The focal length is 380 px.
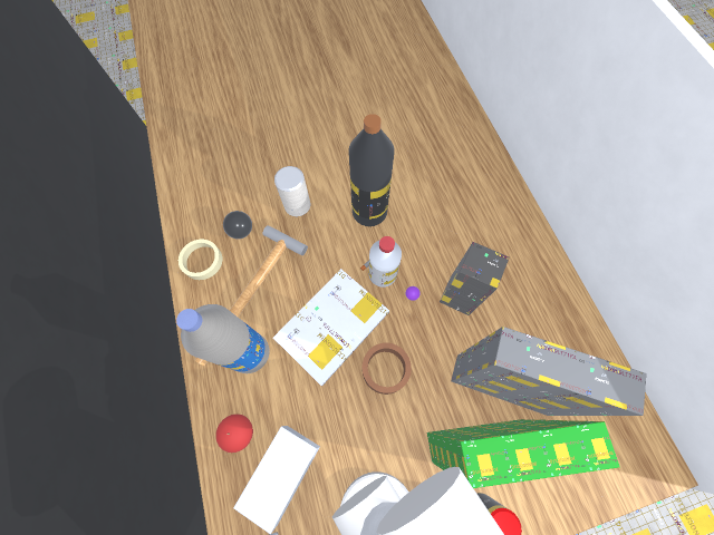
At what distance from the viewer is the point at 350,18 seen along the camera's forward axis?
1198 millimetres

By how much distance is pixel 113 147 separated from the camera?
1356mm

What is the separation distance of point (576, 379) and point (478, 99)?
835mm

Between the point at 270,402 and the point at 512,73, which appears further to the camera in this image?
the point at 512,73

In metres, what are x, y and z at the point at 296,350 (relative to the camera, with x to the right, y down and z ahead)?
(-0.130, 0.177, 0.811)

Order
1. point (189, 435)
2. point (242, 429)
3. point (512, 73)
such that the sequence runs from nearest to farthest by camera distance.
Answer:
point (242, 429), point (512, 73), point (189, 435)

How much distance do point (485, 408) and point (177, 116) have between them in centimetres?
108.5

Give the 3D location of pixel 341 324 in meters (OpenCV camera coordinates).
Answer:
(-0.033, 0.125, 0.829)

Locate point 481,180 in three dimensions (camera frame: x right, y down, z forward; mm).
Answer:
(319, -225, 974)

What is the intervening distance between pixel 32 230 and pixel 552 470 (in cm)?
107.7

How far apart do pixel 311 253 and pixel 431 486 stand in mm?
596

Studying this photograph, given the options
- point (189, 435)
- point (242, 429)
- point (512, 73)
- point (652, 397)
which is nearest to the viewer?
point (242, 429)

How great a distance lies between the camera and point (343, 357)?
80.4 cm

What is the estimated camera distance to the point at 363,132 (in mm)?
681

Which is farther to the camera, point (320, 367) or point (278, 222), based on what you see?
point (278, 222)

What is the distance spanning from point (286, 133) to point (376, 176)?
425 mm

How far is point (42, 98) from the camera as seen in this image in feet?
3.348

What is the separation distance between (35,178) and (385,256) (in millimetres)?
845

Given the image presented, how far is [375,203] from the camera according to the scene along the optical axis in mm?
831

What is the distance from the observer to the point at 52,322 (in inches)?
31.84

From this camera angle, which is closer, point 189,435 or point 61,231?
point 61,231

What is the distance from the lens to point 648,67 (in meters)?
0.577

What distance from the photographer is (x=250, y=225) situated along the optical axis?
2.928ft
